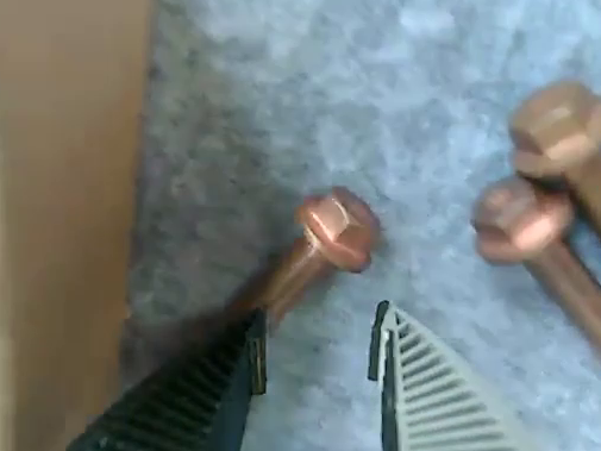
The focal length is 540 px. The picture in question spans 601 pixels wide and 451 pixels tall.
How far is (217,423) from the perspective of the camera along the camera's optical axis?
0.300 ft

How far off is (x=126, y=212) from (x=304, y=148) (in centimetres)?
3.8

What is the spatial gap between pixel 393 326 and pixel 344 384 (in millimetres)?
24

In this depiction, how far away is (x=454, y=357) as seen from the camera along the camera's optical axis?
10.3 cm

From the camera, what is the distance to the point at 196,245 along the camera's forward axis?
0.370ft

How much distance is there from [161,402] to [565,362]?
9.0cm

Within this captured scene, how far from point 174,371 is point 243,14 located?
0.218 feet

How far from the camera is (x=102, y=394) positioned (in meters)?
0.117

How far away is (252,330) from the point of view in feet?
0.369

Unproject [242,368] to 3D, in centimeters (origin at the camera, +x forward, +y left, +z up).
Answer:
(10.7, 1.2, -2.8)

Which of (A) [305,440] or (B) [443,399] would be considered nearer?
(B) [443,399]

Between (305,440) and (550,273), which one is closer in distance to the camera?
(550,273)

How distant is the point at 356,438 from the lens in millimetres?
133

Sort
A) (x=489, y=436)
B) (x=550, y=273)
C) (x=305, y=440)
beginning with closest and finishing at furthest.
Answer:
1. (x=489, y=436)
2. (x=550, y=273)
3. (x=305, y=440)

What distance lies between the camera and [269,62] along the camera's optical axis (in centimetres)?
9.9

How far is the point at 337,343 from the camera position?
12.2 centimetres

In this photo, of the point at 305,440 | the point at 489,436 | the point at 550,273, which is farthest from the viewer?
the point at 305,440

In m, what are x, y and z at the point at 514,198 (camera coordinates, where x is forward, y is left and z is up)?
(0.100, -0.039, 0.005)

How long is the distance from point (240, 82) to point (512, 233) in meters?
0.057

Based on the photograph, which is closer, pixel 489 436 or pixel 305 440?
pixel 489 436

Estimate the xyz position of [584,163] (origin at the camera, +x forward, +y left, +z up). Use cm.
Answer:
(9.7, -5.0, 1.1)

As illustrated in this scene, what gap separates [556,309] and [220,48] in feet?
0.292

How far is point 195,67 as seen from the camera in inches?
3.93
